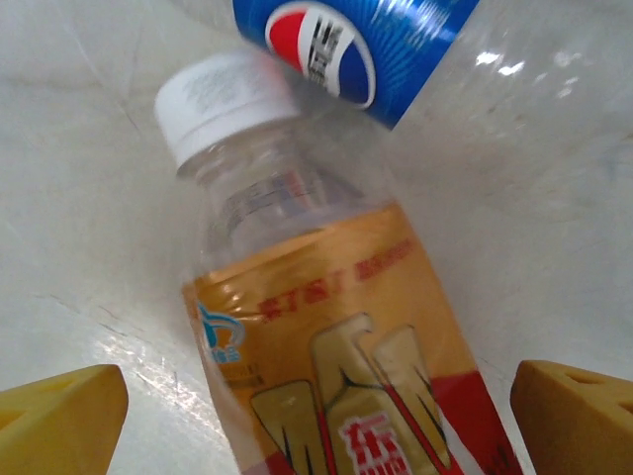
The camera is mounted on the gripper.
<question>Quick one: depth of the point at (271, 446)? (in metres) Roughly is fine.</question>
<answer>roughly 0.07 metres</answer>
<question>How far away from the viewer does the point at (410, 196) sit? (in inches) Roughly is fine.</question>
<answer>roughly 5 inches</answer>
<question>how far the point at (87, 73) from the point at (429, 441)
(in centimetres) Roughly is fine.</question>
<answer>roughly 13 centimetres</answer>
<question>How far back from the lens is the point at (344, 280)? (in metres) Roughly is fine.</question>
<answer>roughly 0.06 metres</answer>
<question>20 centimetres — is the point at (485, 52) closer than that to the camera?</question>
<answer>yes</answer>
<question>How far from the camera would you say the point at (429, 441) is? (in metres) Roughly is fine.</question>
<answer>roughly 0.06 metres</answer>
